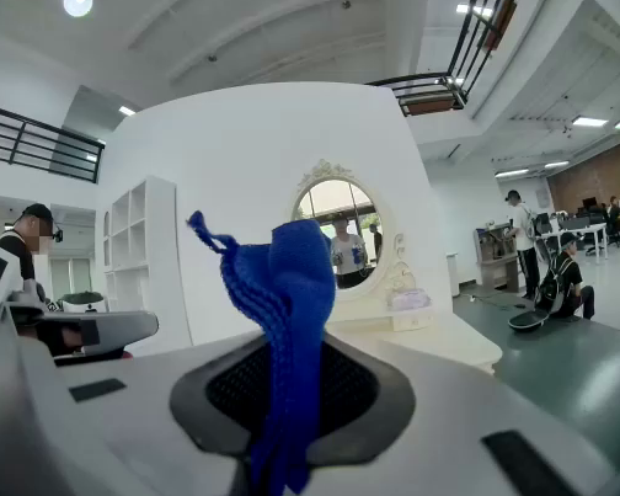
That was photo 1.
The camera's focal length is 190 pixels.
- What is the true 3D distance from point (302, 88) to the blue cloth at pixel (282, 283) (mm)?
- Around 1359 mm.
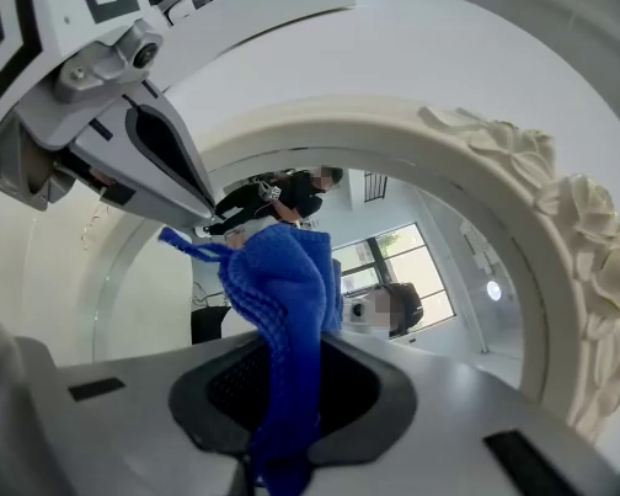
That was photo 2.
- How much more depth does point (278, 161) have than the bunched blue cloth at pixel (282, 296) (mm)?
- Around 109 mm.
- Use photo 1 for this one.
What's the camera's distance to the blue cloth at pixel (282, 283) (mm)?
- Around 91 mm.
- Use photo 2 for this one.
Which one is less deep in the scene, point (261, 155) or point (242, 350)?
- Point (242, 350).
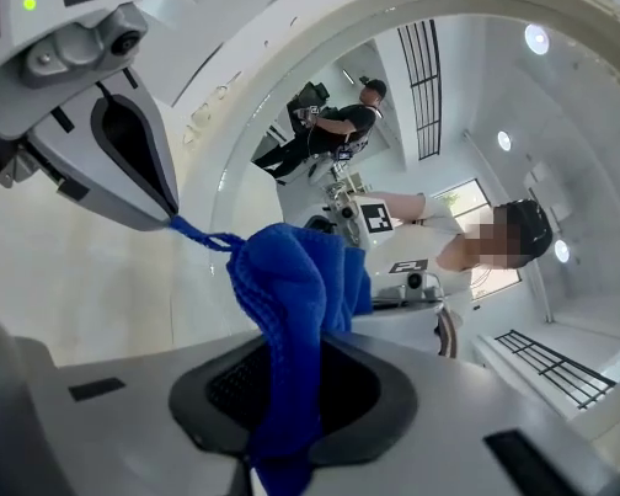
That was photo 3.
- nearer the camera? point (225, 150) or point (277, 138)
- Point (225, 150).
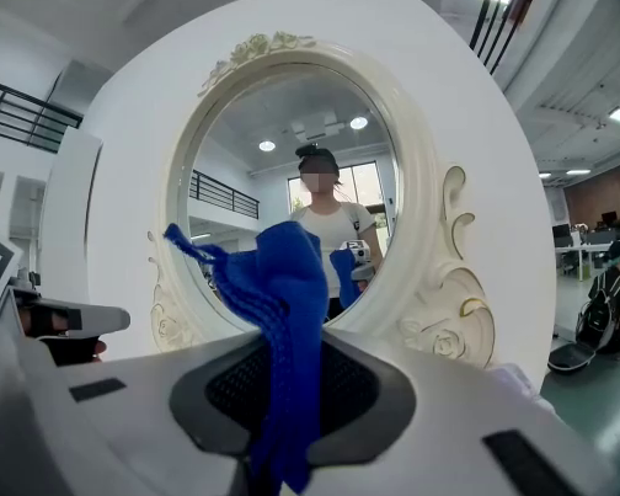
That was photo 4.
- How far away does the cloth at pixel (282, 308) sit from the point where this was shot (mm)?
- Around 88 mm.
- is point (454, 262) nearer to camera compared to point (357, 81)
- Yes.
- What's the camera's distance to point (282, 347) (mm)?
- Around 82 mm.
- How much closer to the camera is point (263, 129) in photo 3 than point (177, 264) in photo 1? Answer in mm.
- 925 mm.
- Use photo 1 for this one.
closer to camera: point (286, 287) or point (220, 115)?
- Point (286, 287).
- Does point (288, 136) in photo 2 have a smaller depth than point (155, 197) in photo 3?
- No.
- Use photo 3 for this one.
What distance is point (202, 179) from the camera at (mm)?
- Around 220 mm.
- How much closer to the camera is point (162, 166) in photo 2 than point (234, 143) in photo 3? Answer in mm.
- 134 mm.
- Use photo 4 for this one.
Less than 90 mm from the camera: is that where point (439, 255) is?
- No.
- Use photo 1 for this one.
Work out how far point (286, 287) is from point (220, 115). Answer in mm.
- Around 1552 mm.
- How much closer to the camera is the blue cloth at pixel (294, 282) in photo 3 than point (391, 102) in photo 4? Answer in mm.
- 121 mm.
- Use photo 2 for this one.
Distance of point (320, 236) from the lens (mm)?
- Around 113 mm.
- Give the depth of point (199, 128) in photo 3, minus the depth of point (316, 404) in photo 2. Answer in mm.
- 174 mm.
